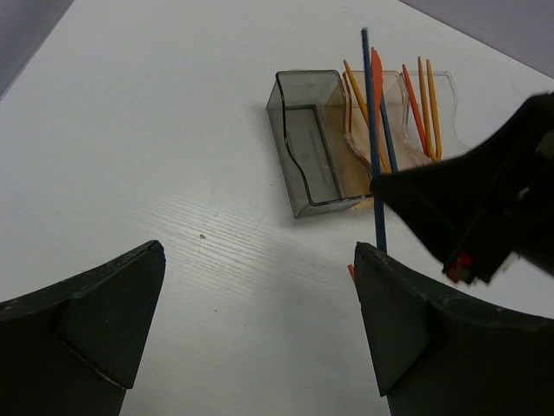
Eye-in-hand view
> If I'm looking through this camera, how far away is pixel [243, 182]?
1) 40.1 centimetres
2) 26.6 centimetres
1
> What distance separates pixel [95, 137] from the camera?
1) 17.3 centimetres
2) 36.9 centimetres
2
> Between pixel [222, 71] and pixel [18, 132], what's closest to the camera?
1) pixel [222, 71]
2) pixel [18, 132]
2
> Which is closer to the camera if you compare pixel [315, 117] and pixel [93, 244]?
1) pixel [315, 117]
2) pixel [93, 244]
2
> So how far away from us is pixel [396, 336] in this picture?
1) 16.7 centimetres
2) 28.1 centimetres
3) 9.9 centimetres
3
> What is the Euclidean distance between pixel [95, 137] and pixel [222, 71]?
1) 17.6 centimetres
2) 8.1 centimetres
1
